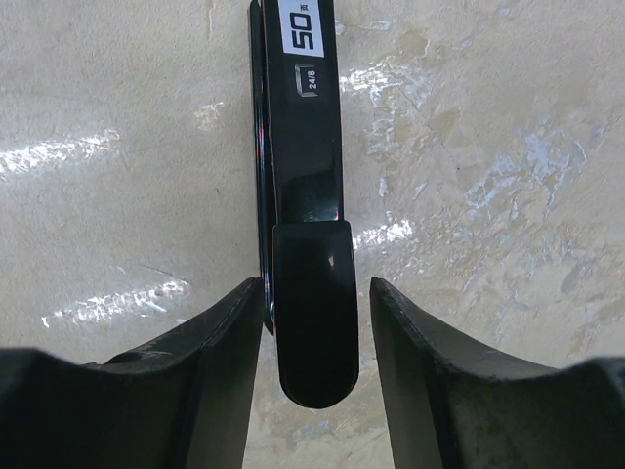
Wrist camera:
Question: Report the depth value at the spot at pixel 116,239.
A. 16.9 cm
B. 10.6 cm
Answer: A

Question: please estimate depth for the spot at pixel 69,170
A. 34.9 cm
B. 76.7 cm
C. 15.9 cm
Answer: C

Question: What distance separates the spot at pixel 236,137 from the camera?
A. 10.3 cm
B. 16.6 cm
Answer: B

